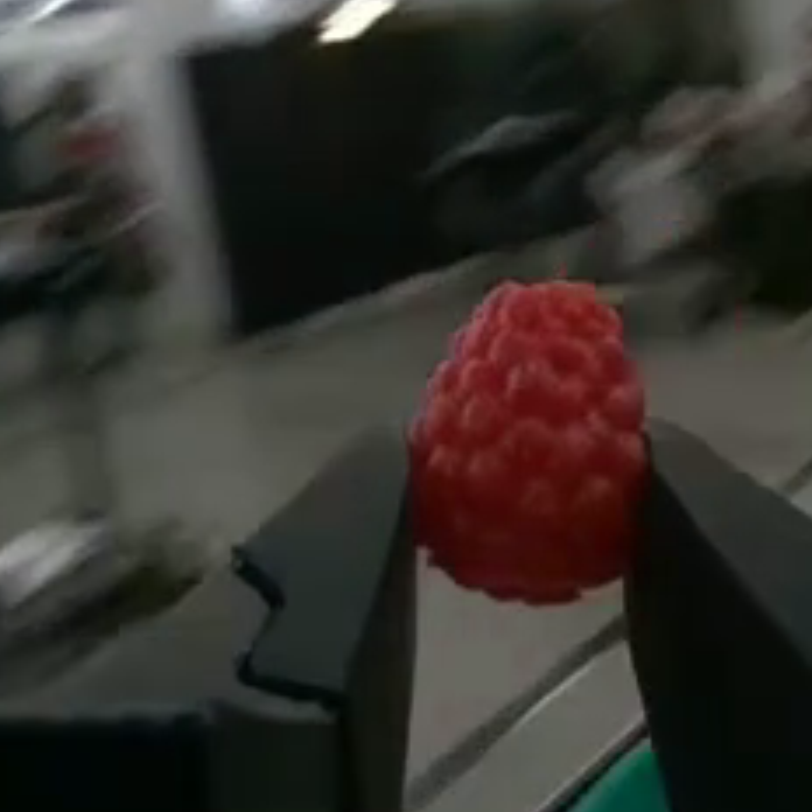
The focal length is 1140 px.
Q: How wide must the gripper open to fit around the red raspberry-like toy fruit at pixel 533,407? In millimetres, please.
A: 19 mm
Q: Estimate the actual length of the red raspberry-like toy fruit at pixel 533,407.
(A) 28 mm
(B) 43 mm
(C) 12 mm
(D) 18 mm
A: A
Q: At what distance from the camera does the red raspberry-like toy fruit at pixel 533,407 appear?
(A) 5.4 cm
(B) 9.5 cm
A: B
